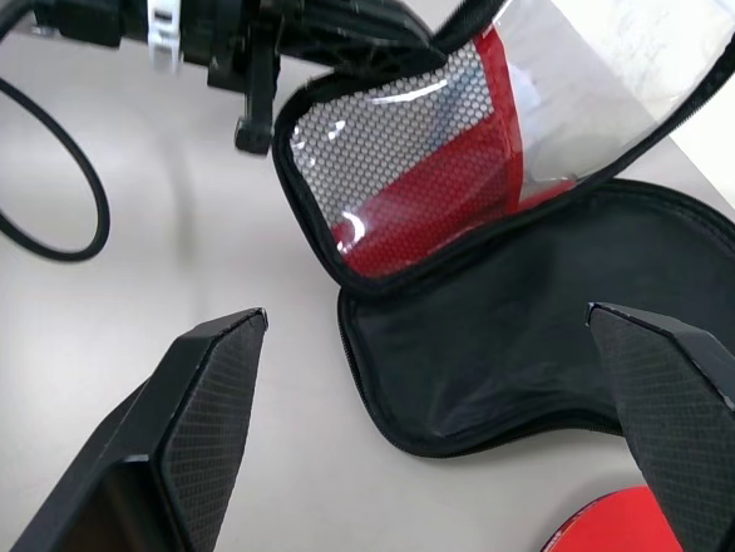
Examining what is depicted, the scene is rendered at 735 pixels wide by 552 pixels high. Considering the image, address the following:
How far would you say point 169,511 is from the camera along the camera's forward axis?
2.47 inches

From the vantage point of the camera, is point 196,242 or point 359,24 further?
point 196,242

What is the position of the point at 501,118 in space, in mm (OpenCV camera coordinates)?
(63, -74, 232)

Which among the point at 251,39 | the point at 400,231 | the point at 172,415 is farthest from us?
the point at 400,231

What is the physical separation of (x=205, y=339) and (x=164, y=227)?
0.22 m

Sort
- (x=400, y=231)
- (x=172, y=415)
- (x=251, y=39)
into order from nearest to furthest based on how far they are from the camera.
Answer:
1. (x=172, y=415)
2. (x=251, y=39)
3. (x=400, y=231)

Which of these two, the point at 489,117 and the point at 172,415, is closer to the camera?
the point at 172,415

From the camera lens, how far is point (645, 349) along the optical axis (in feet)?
0.28

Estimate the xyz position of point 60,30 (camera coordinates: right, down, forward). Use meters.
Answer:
(-0.102, -0.082, 0.164)

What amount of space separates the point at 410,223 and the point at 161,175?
6.05 inches

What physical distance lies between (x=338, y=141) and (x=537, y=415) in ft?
0.53

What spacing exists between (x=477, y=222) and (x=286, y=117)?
0.393ft

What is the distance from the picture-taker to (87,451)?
0.06m

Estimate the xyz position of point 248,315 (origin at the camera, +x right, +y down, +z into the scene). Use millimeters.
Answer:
(-24, 8, 99)

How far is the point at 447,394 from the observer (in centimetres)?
24.8

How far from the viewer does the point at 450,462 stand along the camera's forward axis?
24.4 cm

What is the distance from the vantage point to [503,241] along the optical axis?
11.66 inches

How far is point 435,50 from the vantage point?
20.1 centimetres

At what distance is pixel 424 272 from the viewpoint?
0.887 ft

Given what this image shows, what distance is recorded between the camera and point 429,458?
0.799 feet

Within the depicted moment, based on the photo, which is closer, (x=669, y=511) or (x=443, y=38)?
(x=669, y=511)

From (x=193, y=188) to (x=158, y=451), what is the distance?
258mm

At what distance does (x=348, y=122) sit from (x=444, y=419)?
0.484ft
